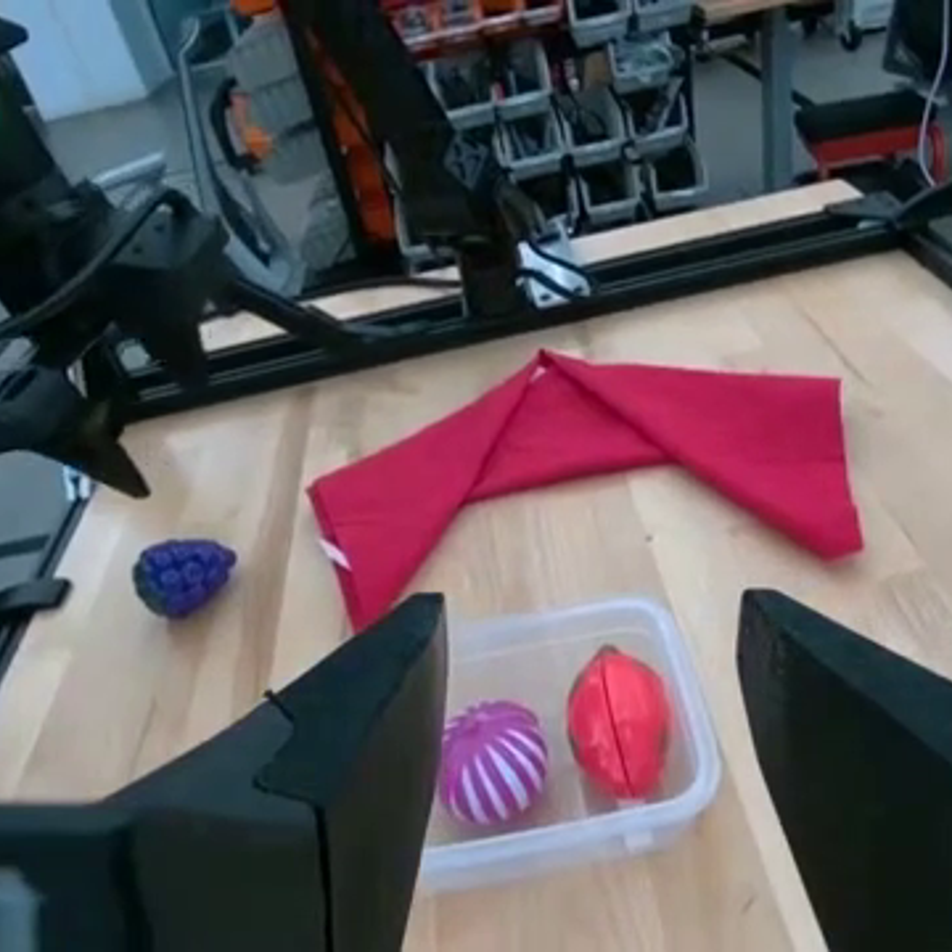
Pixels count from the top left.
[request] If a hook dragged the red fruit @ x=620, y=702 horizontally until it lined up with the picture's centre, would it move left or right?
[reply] left
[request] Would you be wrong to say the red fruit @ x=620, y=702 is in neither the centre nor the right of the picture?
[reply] yes
